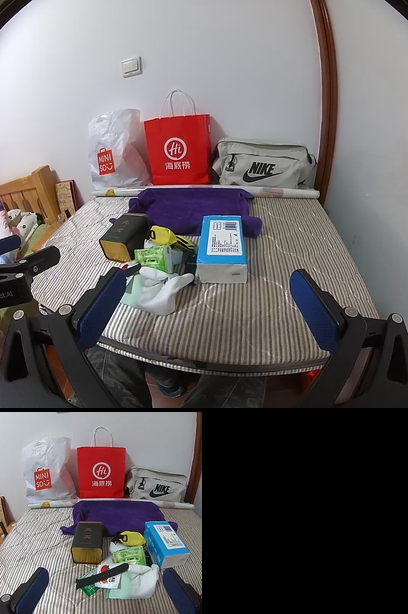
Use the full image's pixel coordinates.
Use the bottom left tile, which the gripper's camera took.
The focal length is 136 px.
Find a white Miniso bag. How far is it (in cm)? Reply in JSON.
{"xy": [46, 473], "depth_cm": 52.9}
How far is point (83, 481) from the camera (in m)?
0.634
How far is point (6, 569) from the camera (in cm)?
31.5
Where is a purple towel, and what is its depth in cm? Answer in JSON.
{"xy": [119, 515], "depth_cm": 56.5}
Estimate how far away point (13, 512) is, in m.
0.795
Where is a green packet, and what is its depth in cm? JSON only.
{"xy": [129, 555], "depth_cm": 31.7}
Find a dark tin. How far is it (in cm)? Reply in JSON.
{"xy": [87, 542], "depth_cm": 33.9}
